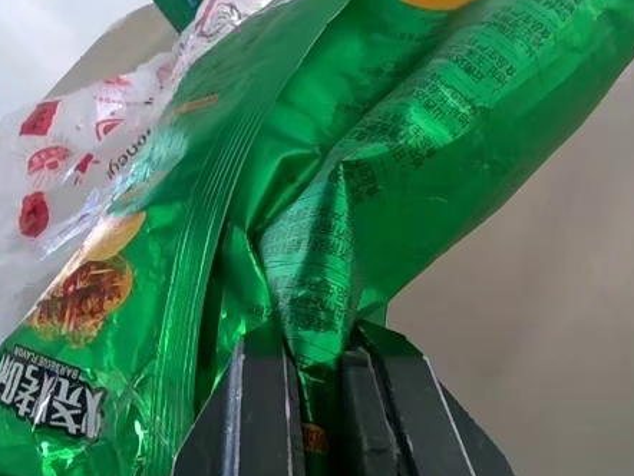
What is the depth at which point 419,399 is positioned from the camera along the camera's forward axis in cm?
7.1

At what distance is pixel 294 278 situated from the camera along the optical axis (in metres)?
0.09

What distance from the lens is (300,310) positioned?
3.36 inches

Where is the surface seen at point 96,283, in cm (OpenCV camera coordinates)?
(-4.6, 0.9, 11.5)

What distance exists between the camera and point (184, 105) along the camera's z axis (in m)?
0.15

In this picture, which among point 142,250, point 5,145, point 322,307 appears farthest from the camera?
point 5,145

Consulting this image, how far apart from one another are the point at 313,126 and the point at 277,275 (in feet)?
0.12

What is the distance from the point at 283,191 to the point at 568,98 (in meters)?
0.06

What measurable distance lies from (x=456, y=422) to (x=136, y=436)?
59mm

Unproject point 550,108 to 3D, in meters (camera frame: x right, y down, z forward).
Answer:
(0.042, -0.024, 0.109)

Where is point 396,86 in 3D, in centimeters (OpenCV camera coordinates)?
(1.5, -2.9, 11.3)

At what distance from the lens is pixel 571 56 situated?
0.11 meters

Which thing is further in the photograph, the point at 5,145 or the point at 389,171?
the point at 5,145

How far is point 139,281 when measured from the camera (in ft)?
0.36

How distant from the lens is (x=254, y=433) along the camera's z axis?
0.208ft

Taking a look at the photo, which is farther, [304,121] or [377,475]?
[304,121]

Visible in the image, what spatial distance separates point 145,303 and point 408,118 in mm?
60

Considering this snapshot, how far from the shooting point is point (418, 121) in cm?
10.0

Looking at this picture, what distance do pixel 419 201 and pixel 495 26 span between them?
3.6cm

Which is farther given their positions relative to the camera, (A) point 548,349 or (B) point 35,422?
(A) point 548,349

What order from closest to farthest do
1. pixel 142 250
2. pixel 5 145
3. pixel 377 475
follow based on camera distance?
1. pixel 377 475
2. pixel 142 250
3. pixel 5 145

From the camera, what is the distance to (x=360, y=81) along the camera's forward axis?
0.395 feet
